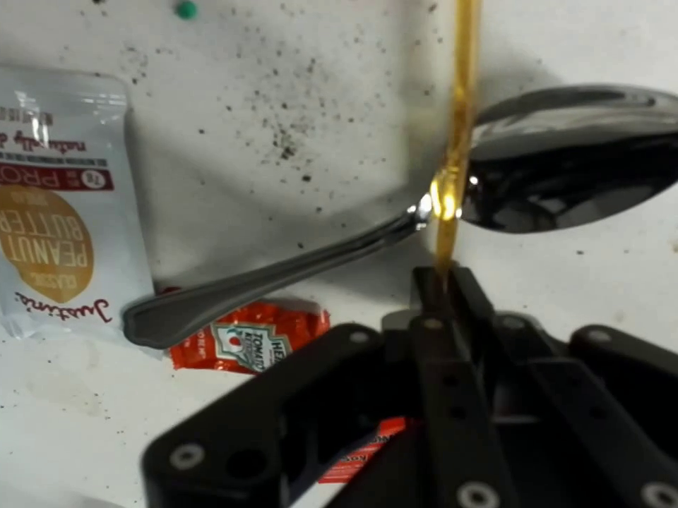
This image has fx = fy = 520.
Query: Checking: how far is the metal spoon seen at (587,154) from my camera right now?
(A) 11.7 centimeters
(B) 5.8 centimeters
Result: (A)
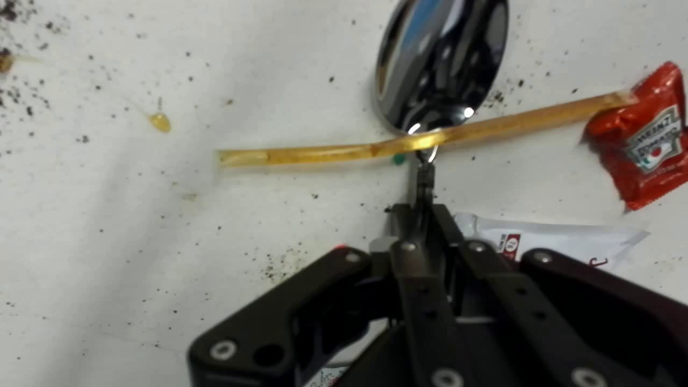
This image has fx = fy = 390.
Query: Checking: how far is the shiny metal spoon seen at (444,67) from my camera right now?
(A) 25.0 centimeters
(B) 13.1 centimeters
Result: (B)
